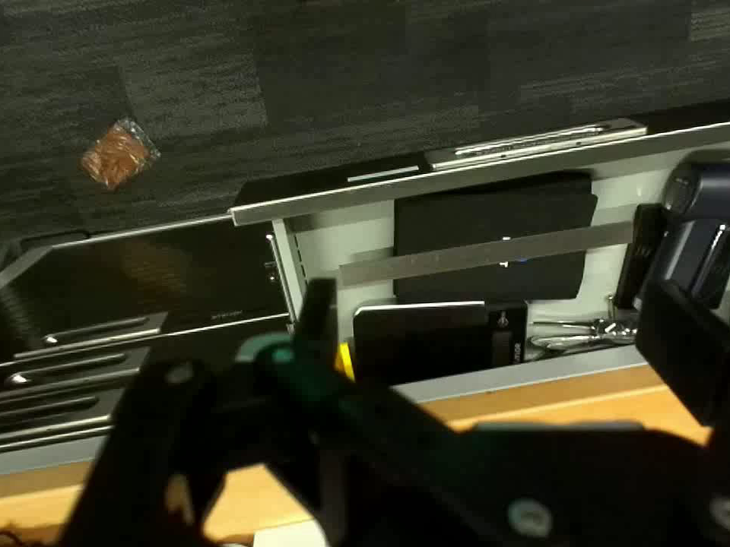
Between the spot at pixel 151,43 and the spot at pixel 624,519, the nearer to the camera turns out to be the spot at pixel 624,519.
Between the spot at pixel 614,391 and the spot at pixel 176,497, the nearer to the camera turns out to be the spot at pixel 176,497.
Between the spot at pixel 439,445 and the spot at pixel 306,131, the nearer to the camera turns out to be the spot at pixel 439,445.
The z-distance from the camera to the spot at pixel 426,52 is one hundred twenty-five centimetres.
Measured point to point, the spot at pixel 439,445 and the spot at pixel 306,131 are one hundred twenty-nine centimetres apart.
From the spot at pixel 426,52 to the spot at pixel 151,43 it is sixty centimetres.
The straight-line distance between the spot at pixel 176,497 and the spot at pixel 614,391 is fifty-six centimetres.
